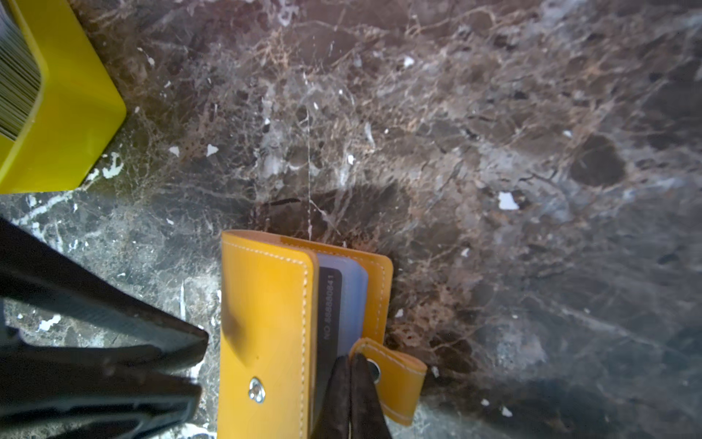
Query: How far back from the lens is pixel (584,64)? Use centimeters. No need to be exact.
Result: 9 cm or so.
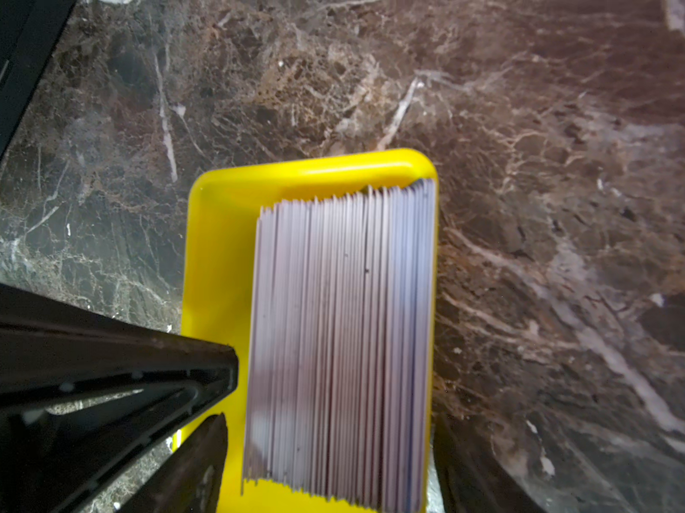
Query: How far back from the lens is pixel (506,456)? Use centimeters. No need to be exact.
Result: 11 cm or so.
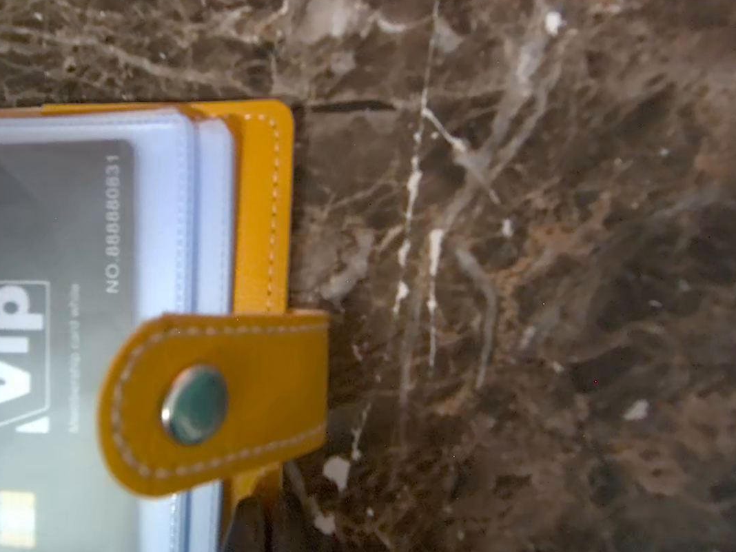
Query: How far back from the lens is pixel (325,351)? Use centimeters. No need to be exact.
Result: 9 cm or so.
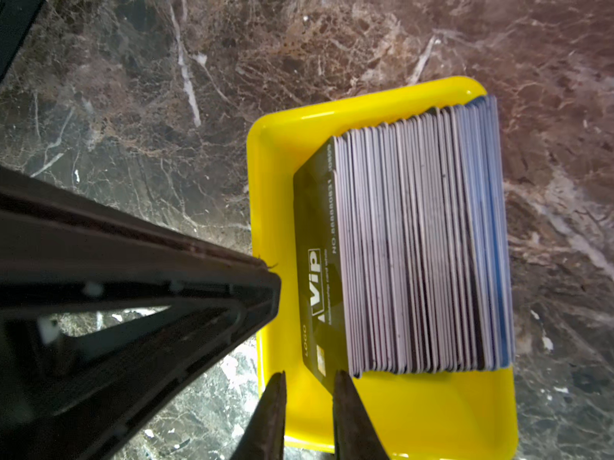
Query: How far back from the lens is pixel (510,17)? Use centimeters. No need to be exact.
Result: 13 cm or so.
